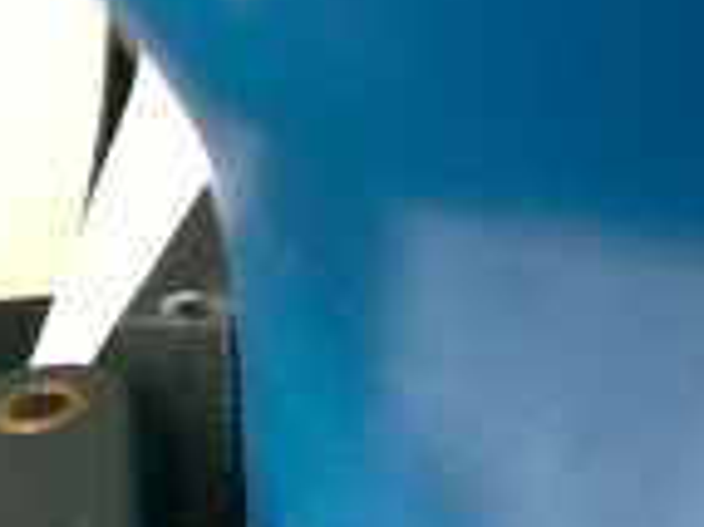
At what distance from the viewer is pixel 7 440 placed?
0.07 meters

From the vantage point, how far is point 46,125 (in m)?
1.26

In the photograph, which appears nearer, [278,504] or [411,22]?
[411,22]

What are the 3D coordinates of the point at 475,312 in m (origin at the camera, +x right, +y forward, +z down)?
(0.007, 0.056, 0.003)

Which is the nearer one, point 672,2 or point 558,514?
point 672,2

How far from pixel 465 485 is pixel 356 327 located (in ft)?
0.04

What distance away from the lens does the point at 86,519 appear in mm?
67

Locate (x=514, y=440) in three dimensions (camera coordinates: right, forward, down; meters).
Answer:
(0.009, 0.062, 0.010)

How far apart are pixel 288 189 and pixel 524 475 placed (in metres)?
0.02

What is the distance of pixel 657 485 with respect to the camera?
6.2 cm

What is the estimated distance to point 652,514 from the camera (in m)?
0.06

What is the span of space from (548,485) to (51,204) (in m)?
1.17

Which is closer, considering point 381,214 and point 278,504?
point 381,214

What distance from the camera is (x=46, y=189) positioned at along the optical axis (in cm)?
119.9

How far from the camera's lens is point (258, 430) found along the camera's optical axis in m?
0.08

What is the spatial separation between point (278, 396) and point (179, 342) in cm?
2.0

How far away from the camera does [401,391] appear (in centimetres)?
6.2

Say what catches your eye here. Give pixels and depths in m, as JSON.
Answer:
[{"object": "bulb", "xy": [701, 61], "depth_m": 0.044}]
